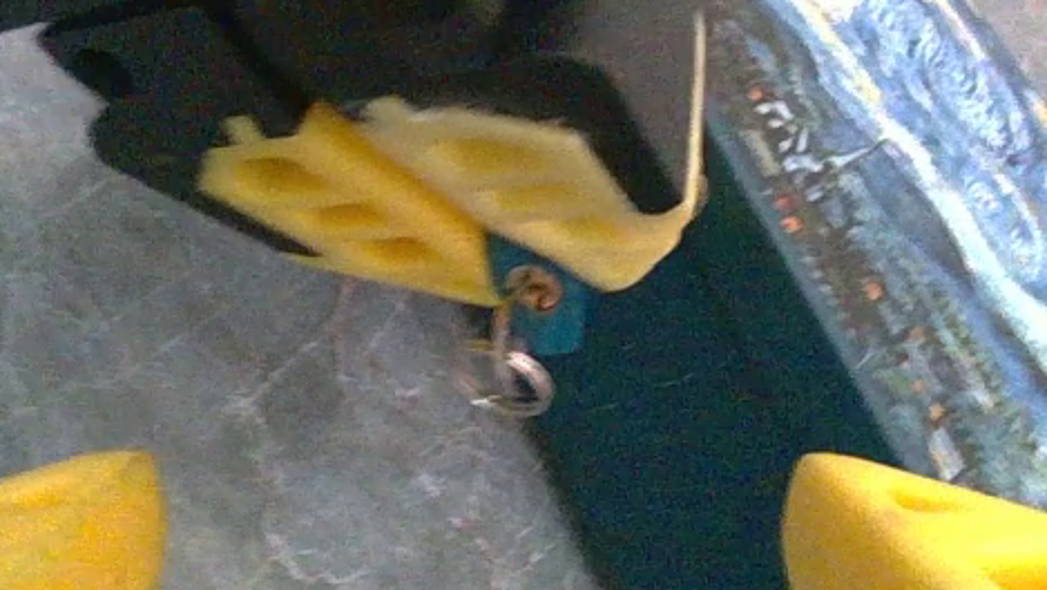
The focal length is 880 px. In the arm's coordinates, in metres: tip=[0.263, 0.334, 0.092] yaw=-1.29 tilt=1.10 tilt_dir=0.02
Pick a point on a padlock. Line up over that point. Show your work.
Padlock: at (539, 300)
Going straight down, the gripper lands at: (278, 588)
Offset right in the image ≈ 0.015 m
Offset up in the image ≈ 0.030 m
Image right, in the arm's axes = (cos(yaw), sin(yaw)) = (cos(-1.29), sin(-1.29)) = (0.277, -0.961)
Image up, in the arm's axes = (-sin(yaw), cos(yaw)) = (0.961, 0.277)
Move = offset right * image right + offset up * image up = 0.015 * (0.277, -0.961) + 0.030 * (0.961, 0.277) = (0.033, -0.006) m
Target = tip + move = (0.263, 0.334) + (0.033, -0.006) = (0.296, 0.328) m
Length of the move = sqrt(0.033^2 + (-0.006)^2) = 0.034 m
Already lined up (within 0.02 m)? 0.034 >= 0.02, so no
